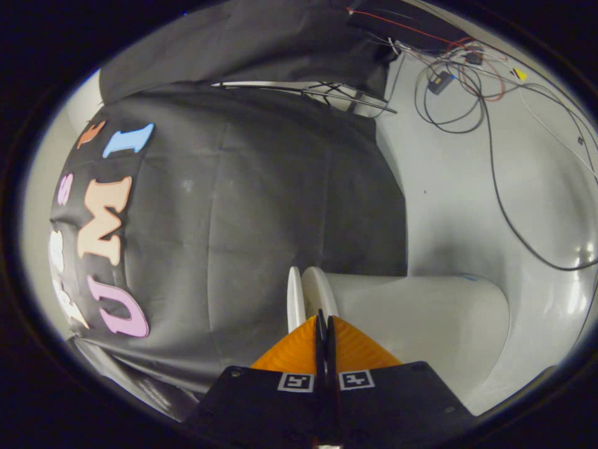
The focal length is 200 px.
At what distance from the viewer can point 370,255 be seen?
50.8 cm

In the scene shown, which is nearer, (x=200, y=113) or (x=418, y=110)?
(x=418, y=110)

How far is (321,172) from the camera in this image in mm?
527

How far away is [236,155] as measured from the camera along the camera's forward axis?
1.719 feet

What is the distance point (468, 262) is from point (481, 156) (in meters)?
0.237

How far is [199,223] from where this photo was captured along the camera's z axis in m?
0.521

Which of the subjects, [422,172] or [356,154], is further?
[356,154]

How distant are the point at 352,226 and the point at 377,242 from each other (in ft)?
0.280

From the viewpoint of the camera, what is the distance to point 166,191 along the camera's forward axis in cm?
53.2

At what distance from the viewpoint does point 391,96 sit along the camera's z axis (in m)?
0.540

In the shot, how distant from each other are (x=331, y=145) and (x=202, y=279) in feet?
1.888

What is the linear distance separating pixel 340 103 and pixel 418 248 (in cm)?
66.9

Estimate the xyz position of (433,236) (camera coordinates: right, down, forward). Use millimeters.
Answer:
(310, 32, 389)

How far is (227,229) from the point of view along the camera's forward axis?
0.517m

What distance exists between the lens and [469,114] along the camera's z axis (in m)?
0.229

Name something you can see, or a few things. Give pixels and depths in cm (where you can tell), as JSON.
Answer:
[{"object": "floor", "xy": [466, 206], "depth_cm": 28.4}, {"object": "toilet lid", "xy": [295, 299]}, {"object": "small dark box", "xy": [440, 81]}, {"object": "black cloth wall", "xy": [273, 206], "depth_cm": 51.7}]

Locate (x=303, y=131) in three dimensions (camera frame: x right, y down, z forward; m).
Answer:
(0.003, -0.315, 0.540)
